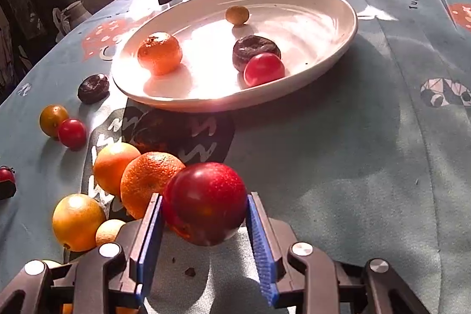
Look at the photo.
Which would a lidar pulse from the camera bounce back from later: the red fruit at pixel (204, 197) or the dark fruit at pixel (93, 89)? Answer: the dark fruit
In pixel coordinates, is x of the red fruit at pixel (204, 197) minus x of the dark fruit at pixel (93, 89) positive or negative? Answer: positive
Copying the photo's arrangement of the red fruit at pixel (204, 197) and the dark fruit at pixel (93, 89) onto a shelf, which side would the red fruit at pixel (204, 197) occupy, right or left? Answer: right
Does the dark fruit at pixel (93, 89) fail to be nearer the lens than the red fruit at pixel (204, 197)? Answer: yes
If a gradient fades the image to black at its top edge, which of the large orange at pixel (150, 172) or the dark fruit at pixel (93, 89) would be dimmed more? Answer: the dark fruit
